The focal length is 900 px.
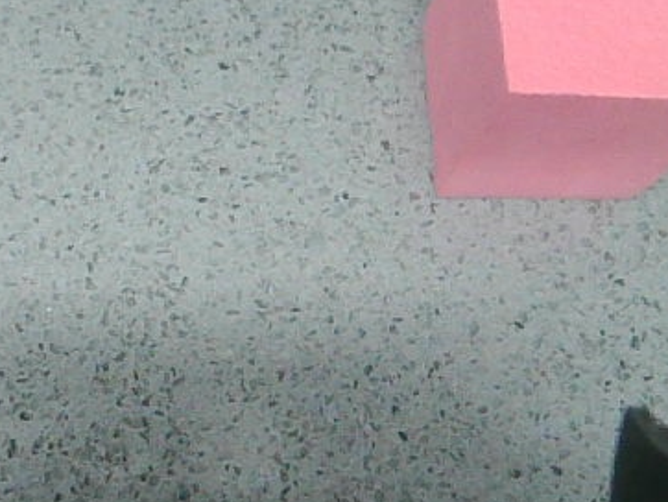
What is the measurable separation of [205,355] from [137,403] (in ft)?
0.07

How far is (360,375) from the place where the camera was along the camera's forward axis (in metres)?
0.24

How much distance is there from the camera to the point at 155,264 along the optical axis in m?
0.24

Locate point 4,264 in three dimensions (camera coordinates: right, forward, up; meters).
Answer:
(-0.087, 0.235, -0.004)

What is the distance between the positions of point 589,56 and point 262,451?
4.92 inches

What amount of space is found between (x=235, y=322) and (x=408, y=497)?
6.4cm

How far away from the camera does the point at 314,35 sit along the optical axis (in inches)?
10.91

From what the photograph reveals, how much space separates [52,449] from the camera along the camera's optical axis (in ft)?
0.72

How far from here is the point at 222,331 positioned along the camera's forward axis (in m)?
0.24

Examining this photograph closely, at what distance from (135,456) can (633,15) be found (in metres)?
0.16

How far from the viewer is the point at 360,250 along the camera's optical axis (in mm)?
254

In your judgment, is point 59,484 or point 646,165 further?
point 646,165

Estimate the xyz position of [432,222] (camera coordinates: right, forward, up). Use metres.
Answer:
(0.028, 0.261, 0.008)

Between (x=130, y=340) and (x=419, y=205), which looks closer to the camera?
(x=130, y=340)

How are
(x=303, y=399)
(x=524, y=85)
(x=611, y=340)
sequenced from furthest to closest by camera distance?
1. (x=611, y=340)
2. (x=303, y=399)
3. (x=524, y=85)

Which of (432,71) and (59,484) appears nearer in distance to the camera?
(59,484)

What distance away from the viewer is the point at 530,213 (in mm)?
268

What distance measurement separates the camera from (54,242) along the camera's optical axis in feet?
0.79

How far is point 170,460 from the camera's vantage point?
0.737ft

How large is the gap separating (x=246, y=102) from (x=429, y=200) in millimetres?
60

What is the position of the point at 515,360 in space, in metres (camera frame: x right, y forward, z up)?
(0.050, 0.251, -0.030)

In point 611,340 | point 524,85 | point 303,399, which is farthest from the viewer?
point 611,340
